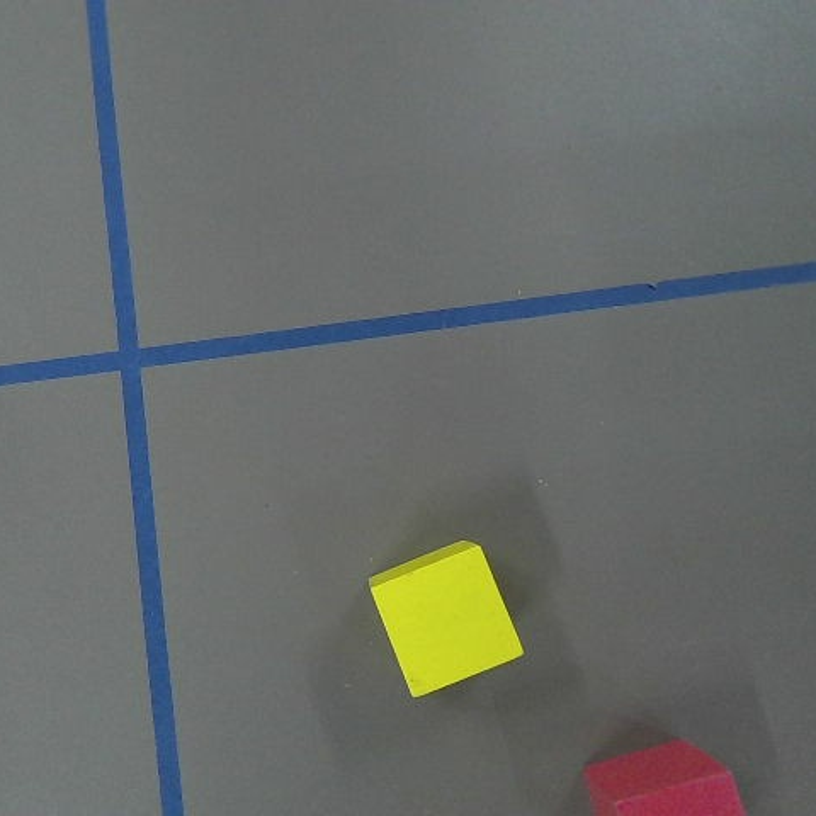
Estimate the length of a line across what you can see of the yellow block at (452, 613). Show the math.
Physical size: about 4.9 cm
Endpoints: (390, 638), (498, 595)
Apparent size = sqrt((498 - 390)^2 + (638 - 595)^2) = 116 px
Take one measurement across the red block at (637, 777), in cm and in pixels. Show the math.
Physical size: about 6.2 cm
Endpoints: (585, 777), (731, 777)
Apparent size = 731 - 585 = 146 px
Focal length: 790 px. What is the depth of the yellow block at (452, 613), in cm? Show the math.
Depth = focal length * physical size / apparent size = 790 * 4.9 / 116 = 33.4 cm
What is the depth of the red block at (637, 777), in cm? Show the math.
Depth = focal length * physical size / apparent size = 790 * 6.2 / 146 = 33.5 cm
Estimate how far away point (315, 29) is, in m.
0.416
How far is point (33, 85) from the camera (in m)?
0.414
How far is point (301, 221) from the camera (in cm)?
40.4
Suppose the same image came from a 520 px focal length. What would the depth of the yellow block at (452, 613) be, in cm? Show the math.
Depth = focal length * physical size / apparent size = 520 * 4.9 / 116 = 22.0 cm
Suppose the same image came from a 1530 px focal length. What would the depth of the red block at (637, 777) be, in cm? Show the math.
Depth = focal length * physical size / apparent size = 1530 * 6.2 / 146 = 65.0 cm
